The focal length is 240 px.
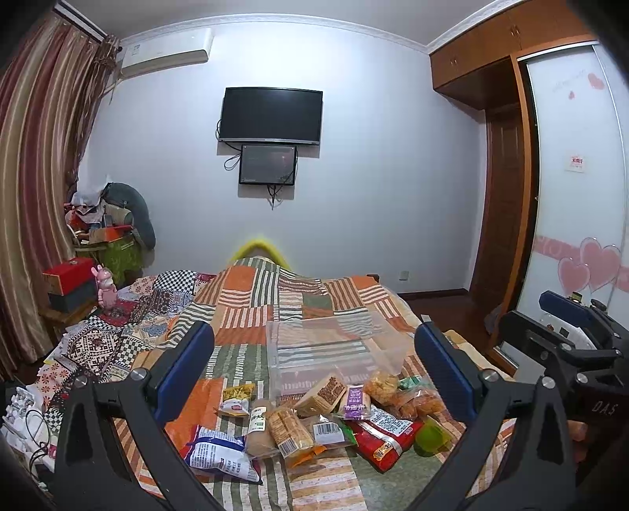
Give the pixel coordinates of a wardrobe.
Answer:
(569, 196)

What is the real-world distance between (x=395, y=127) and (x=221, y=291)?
178.6 cm

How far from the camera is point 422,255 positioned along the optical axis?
207.5cm

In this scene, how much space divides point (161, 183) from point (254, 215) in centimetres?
80.2

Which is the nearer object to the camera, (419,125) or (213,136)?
(213,136)

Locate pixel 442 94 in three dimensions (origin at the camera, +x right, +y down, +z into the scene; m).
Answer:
(1.209, -1.526, 1.699)

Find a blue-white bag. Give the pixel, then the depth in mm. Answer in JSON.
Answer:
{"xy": [220, 451], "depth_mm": 212}

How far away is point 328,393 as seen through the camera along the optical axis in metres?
0.31

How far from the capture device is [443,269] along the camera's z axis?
216.8 cm

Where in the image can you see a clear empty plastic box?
(330, 349)

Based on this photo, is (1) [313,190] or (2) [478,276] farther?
(2) [478,276]

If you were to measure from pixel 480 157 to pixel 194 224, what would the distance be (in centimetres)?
275.3

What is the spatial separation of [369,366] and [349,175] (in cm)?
160.6

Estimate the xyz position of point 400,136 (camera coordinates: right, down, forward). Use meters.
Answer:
(0.709, -0.981, 1.750)

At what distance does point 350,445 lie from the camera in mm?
250

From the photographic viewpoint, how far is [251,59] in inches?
54.58

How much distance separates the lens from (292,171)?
162.0cm

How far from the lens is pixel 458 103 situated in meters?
1.74

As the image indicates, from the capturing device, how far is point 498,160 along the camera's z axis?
1.70 metres

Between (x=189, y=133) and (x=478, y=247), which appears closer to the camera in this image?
(x=189, y=133)
